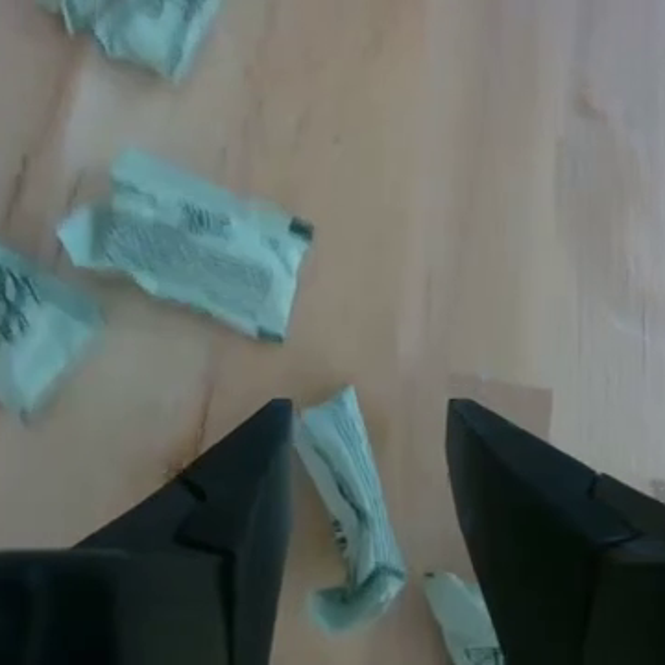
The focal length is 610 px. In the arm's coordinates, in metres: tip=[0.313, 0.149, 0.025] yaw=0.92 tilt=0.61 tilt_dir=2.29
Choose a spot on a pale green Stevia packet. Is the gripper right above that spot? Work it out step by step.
Pale green Stevia packet: pixel (333, 444)
Going straight down, the gripper lands at: (355, 440)
Error right in the image ≈ -0.004 m
Error up in the image ≈ -0.001 m
Image right, in the arm's axes = (cos(yaw), sin(yaw)) = (cos(0.92), sin(0.92)) = (0.606, 0.796)
Image up, in the arm's axes = (-sin(yaw), cos(yaw)) = (-0.796, 0.606)
Move = error right × image right + error up × image up = -0.004 × (0.606, 0.796) + (-0.001) × (-0.796, 0.606) = (-0.002, -0.004) m
Goal = tip + move = (0.313, 0.149) + (-0.002, -0.004) = (0.311, 0.145) m
Length of the move = √((-0.002)² + (-0.004)²) = 0.004 m
Lined up (within 0.02 m)? 0.004 < 0.02, so yes
